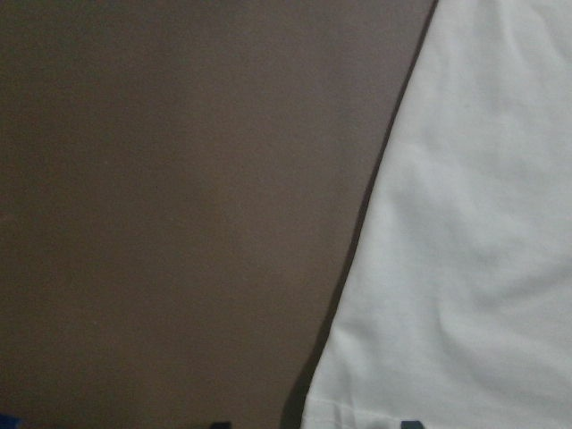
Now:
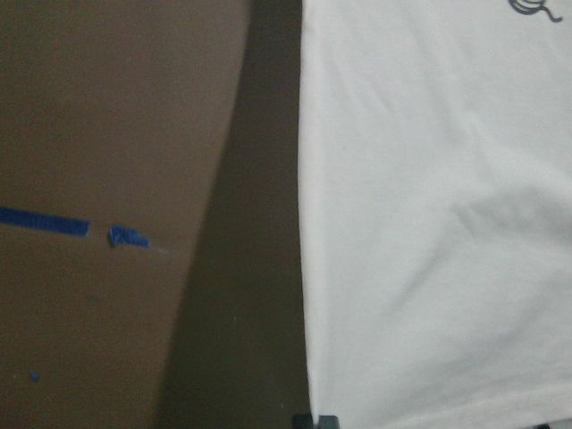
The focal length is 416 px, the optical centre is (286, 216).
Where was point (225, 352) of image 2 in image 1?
out of view
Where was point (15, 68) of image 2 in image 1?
out of view
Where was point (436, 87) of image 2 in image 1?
out of view
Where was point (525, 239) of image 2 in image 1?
out of view
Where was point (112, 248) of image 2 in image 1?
out of view
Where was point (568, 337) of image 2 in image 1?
out of view
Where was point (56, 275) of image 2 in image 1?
out of view
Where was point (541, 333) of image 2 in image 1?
out of view
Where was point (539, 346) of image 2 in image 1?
out of view
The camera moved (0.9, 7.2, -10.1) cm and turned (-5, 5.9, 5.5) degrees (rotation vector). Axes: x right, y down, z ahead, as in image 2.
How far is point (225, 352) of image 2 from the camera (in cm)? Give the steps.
In image 1: out of view, so can't triangulate
Depth ≈ 27.1 cm
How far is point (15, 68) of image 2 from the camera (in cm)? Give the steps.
In image 1: out of view, so can't triangulate
Depth ≈ 24.1 cm
